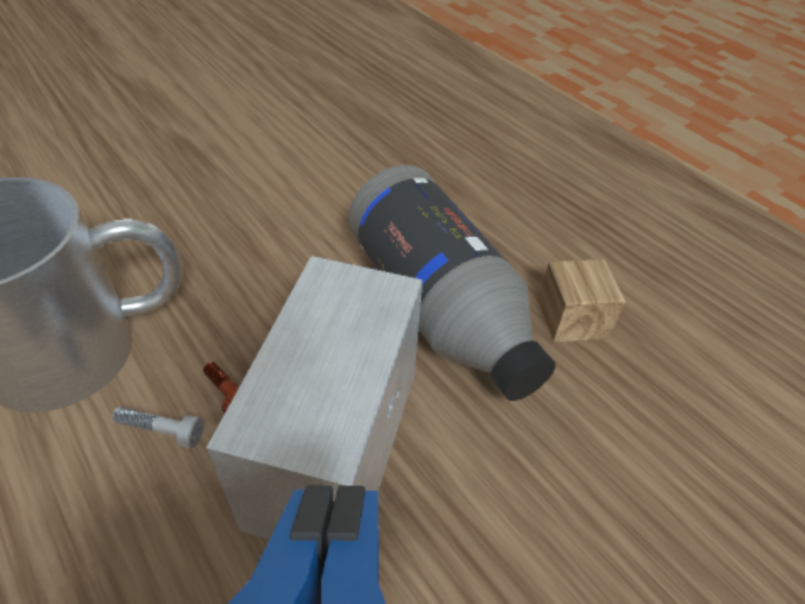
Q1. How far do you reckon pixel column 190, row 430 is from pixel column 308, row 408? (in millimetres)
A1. 92

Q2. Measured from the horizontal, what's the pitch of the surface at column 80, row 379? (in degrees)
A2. 88

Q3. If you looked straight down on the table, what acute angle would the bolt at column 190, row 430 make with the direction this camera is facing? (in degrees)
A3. 79

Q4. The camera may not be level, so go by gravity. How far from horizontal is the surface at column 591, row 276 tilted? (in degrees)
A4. 0

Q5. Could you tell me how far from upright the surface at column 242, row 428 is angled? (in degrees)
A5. 90

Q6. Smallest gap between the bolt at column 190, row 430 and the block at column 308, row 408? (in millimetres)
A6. 38

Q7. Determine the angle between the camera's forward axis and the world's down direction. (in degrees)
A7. 42

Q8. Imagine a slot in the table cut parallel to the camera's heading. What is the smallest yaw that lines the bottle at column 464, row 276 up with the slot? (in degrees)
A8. 30

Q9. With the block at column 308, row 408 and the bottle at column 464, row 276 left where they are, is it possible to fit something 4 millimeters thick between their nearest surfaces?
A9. Yes.

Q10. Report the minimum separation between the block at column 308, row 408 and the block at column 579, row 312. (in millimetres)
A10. 86

